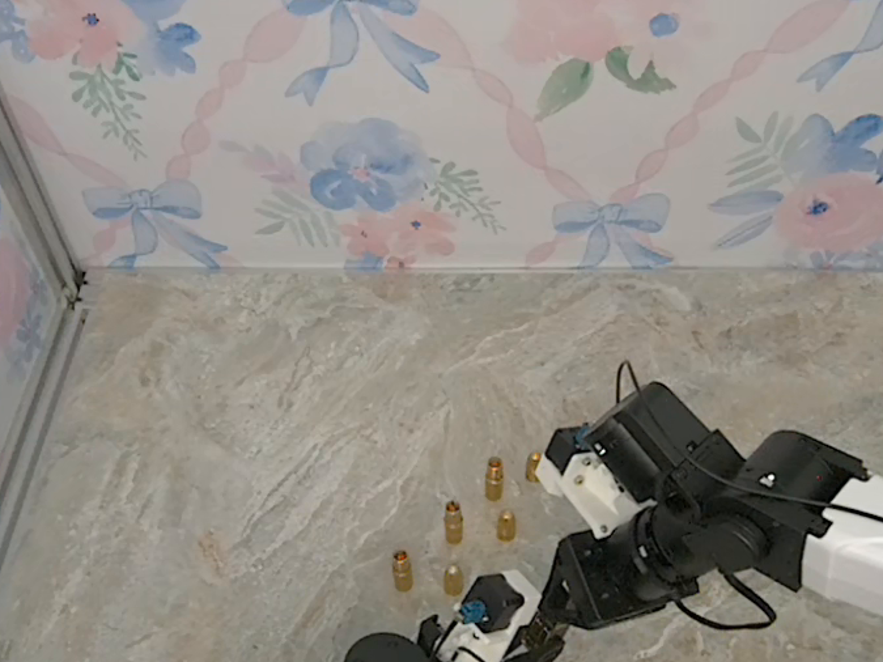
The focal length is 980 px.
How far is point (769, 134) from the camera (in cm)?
111.8
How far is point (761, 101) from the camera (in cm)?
107.8
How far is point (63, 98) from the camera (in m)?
1.072
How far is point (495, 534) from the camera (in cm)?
100.1
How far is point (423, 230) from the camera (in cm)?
122.2
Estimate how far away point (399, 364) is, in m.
1.147
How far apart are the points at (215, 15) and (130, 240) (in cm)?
35.2
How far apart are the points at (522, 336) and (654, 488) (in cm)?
58.6
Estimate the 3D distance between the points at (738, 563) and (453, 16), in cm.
66.8
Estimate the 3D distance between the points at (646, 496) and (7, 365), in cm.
84.1
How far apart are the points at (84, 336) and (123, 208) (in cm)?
16.4
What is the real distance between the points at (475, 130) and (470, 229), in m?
0.149
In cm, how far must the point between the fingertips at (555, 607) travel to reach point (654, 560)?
14.7
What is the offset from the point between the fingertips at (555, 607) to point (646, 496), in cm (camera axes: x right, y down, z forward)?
4.8, -10.6, -14.2
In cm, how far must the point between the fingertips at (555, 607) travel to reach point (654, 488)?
21.3
